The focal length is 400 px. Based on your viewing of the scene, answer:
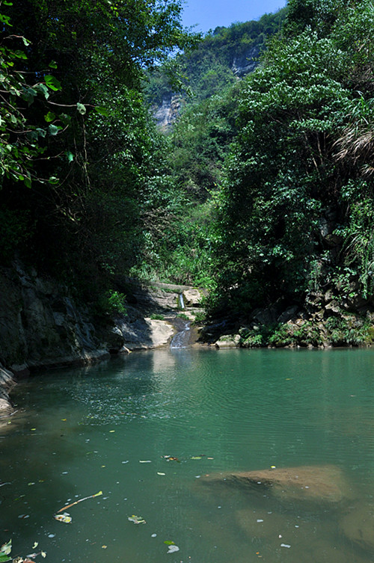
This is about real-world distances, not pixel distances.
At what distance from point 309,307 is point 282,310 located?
4.63 feet

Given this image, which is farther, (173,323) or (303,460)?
(173,323)

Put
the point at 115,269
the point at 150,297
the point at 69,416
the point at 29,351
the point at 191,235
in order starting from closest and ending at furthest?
the point at 69,416 < the point at 29,351 < the point at 115,269 < the point at 150,297 < the point at 191,235

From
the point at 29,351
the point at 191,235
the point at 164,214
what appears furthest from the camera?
the point at 191,235

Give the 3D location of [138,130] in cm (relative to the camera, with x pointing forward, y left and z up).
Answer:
(1303, 156, 489)

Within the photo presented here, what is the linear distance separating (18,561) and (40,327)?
7.48 meters

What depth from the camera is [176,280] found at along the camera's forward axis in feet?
76.3

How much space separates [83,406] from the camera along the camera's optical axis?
5.32 m

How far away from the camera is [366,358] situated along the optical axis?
9023 mm

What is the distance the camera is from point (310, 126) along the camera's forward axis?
12070mm

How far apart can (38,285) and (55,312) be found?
0.80 metres

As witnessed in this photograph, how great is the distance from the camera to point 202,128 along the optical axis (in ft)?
121

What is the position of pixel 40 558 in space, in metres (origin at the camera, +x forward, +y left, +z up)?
(1.94, 0.71, -1.34)

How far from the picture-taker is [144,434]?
3949 millimetres

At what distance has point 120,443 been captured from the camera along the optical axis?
3697mm

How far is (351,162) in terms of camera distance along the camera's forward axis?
12.1m

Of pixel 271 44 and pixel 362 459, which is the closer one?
pixel 362 459

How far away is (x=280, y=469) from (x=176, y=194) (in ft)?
48.5

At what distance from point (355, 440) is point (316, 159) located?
11626 millimetres

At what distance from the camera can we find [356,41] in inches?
510

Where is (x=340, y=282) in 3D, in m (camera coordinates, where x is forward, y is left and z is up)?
(12.35, -4.71, -0.05)

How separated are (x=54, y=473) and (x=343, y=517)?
2.03 metres

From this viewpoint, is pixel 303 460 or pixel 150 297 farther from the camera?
pixel 150 297
